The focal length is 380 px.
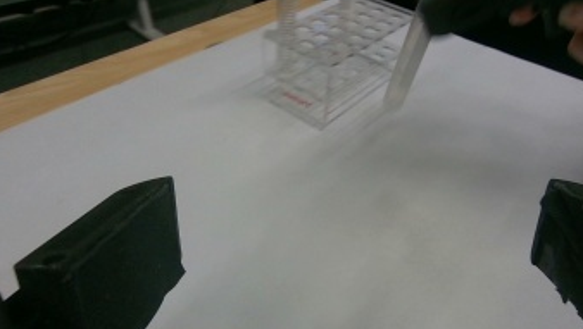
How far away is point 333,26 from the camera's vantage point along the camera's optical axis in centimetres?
37.8

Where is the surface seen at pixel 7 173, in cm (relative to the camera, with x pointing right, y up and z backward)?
(-22.5, -0.7, -31.5)

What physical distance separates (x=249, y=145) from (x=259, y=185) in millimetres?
51

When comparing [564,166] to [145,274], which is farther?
[564,166]

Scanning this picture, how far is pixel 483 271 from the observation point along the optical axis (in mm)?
256

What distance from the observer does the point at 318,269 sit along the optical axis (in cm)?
25.6

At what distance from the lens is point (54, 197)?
298 mm

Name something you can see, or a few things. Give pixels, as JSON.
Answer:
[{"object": "clear plastic rack", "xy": [335, 57]}]

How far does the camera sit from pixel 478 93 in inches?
16.73

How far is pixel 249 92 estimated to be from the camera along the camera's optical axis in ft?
1.35

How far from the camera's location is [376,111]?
39.5 centimetres

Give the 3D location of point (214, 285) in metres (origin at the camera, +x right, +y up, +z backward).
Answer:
(-0.050, -0.079, -0.247)

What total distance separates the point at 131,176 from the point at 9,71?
1.59 metres

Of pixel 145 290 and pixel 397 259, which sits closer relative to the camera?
pixel 145 290

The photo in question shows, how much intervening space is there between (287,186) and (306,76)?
124 millimetres

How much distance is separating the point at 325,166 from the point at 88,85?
11.67 inches

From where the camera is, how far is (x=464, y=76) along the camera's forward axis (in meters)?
0.45

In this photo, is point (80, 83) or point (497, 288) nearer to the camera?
point (497, 288)
